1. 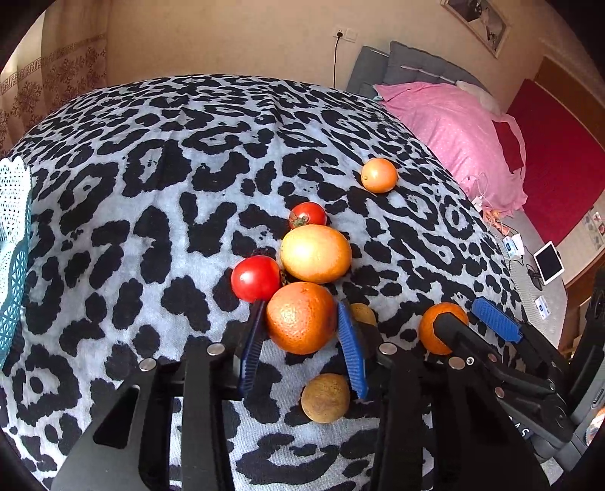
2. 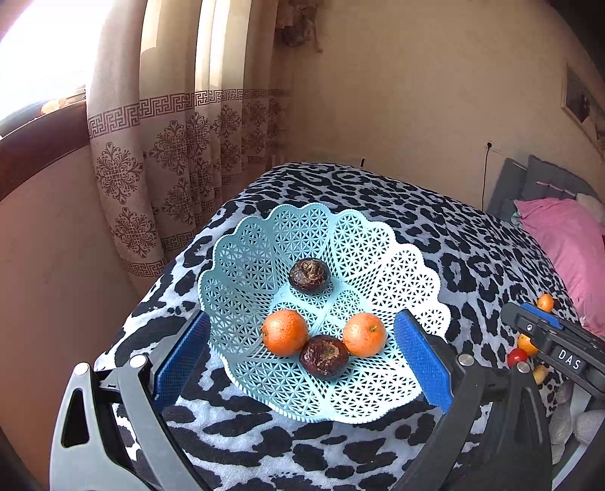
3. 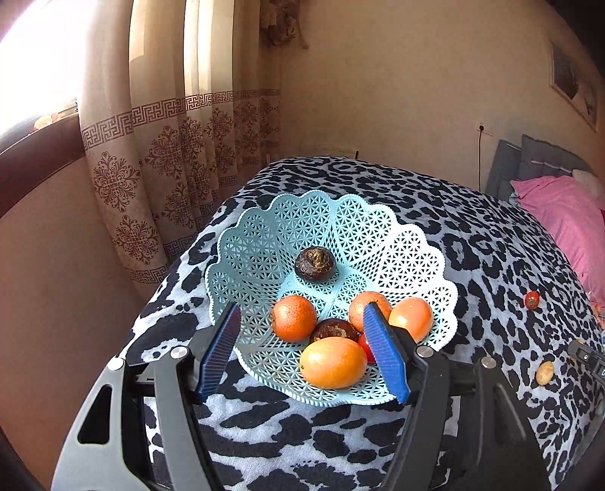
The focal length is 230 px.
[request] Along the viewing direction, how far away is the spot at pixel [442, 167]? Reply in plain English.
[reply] 55.1 inches from the camera.
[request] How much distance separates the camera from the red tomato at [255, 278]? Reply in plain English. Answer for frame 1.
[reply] I'd estimate 4.7 inches.
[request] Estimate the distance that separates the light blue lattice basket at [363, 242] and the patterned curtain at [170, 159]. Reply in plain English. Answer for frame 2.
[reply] Roughly 20.4 inches in a straight line.
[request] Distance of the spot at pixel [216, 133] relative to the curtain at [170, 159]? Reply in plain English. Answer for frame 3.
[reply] Roughly 17.2 inches.
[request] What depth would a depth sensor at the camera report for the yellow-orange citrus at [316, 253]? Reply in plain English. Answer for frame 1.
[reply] It's about 5.3 inches away.
